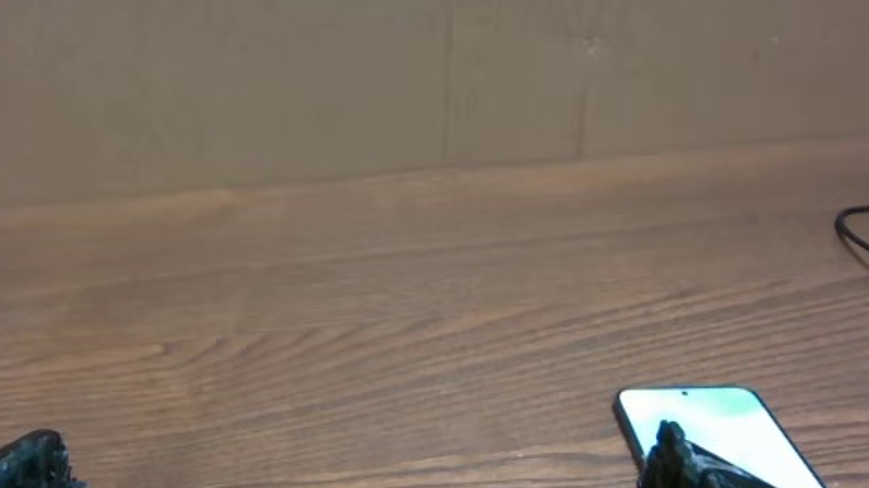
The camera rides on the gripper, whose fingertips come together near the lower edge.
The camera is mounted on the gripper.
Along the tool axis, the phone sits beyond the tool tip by 6.7 in.
